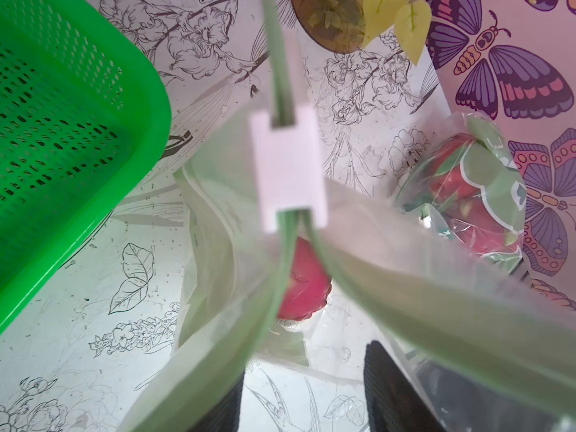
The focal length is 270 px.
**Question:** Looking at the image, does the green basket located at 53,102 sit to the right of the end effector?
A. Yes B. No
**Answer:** B

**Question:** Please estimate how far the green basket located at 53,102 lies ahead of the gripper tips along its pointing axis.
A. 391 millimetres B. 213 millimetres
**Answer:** B

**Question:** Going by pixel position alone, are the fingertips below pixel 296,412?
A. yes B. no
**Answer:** B

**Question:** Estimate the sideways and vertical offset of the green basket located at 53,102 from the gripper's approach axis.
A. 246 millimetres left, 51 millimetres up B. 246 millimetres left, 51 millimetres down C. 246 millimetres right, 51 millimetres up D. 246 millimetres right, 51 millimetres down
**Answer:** A

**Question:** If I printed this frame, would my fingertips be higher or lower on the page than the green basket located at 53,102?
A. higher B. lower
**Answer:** B

